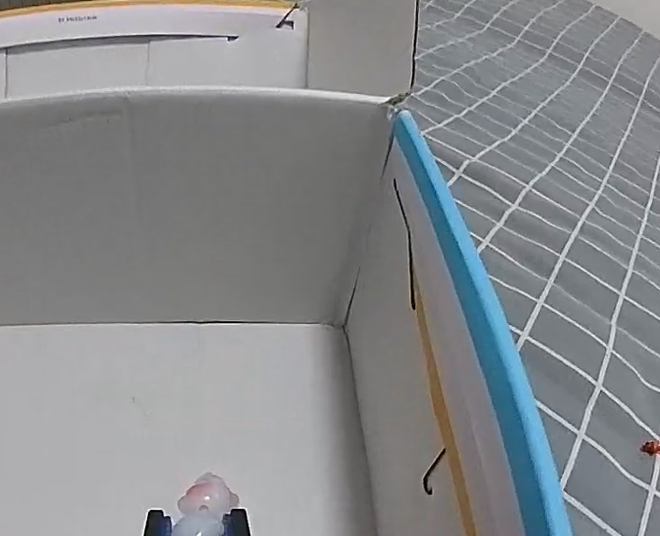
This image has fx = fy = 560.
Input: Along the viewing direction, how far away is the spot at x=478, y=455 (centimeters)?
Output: 11.9 cm
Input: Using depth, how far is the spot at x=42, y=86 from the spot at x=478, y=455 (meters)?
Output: 0.386 m
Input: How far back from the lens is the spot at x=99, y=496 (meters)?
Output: 0.185 m
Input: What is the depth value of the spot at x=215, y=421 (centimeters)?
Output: 21.8 cm
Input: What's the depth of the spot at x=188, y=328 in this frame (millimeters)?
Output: 249 mm
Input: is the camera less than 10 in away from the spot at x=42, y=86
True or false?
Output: False
